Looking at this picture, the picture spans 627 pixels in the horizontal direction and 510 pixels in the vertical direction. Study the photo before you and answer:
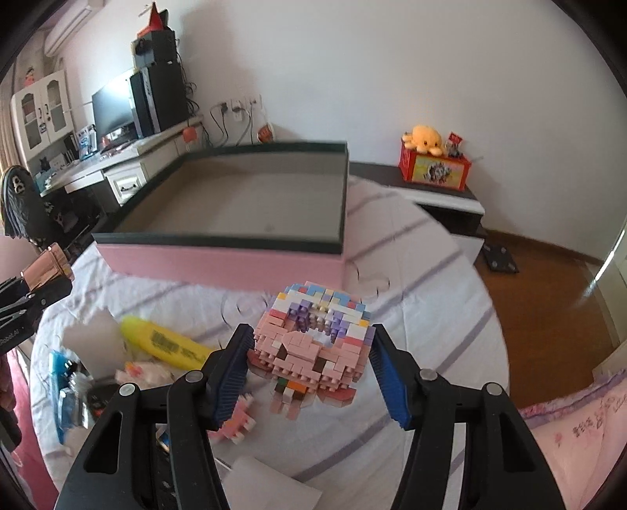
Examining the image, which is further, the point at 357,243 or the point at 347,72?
the point at 347,72

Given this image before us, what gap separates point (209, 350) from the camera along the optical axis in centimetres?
16.0

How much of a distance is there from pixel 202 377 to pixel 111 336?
13.3cm

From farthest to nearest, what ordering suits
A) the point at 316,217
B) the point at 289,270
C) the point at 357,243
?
the point at 316,217 > the point at 357,243 > the point at 289,270

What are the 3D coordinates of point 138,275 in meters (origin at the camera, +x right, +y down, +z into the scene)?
(-0.192, 0.008, 0.223)

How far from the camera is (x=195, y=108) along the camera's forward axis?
1.055 meters

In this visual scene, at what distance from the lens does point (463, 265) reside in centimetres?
21.5

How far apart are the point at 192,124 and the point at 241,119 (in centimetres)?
27.8

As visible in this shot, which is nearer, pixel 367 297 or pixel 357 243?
pixel 367 297

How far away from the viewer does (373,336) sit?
0.103 metres

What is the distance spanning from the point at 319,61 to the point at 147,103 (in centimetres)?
84.4

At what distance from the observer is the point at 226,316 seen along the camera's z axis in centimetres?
18.8

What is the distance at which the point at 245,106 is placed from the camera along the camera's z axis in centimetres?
104.4

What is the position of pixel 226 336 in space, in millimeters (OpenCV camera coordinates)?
(-64, 53, 175)

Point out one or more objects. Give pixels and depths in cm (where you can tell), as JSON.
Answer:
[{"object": "yellow highlighter", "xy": [169, 345], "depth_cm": 15.6}, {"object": "striped tablecloth", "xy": [431, 314], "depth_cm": 17.7}, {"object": "white cup", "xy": [94, 341]}, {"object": "pink brick model", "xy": [314, 345], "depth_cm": 9.4}, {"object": "white adapter", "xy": [267, 487]}]

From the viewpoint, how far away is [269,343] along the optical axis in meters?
0.096

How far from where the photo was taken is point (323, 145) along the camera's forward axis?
323 mm

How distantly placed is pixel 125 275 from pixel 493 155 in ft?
5.274
